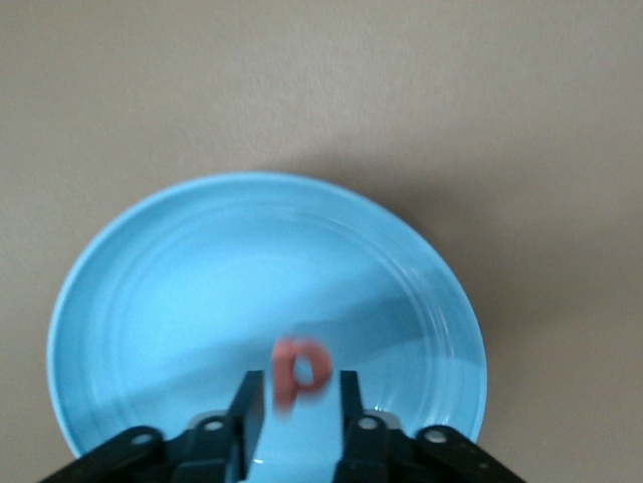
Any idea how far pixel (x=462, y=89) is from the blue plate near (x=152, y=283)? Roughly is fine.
roughly 166 millimeters
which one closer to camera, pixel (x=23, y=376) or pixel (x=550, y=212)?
pixel (x=550, y=212)
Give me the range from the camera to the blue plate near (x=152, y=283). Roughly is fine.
roughly 182 millimeters
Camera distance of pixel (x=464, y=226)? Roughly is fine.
roughly 184 millimeters
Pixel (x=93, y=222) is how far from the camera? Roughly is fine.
roughly 188 millimeters
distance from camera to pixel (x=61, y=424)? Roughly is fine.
roughly 175 millimeters
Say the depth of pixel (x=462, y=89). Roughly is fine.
roughly 169 millimeters
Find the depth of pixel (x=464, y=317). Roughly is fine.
roughly 172 millimeters
